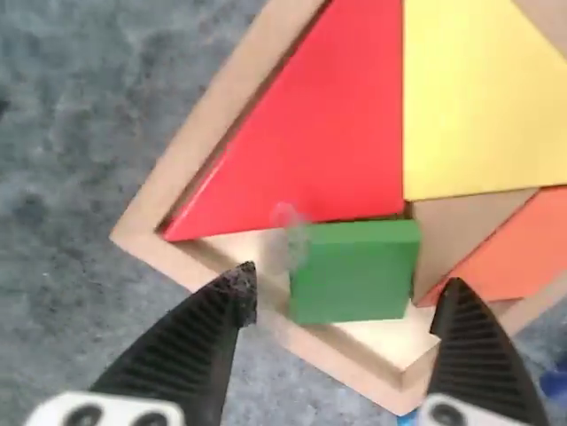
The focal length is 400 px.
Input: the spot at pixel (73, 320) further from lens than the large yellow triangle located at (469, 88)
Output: yes
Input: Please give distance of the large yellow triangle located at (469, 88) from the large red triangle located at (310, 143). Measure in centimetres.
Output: 4.2 centimetres
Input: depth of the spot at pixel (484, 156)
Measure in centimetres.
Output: 10.7 centimetres
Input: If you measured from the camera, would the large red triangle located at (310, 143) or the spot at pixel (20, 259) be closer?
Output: the large red triangle located at (310, 143)
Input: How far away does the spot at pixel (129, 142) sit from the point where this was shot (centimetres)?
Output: 11.6 centimetres
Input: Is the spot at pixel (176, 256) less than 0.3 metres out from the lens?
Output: yes
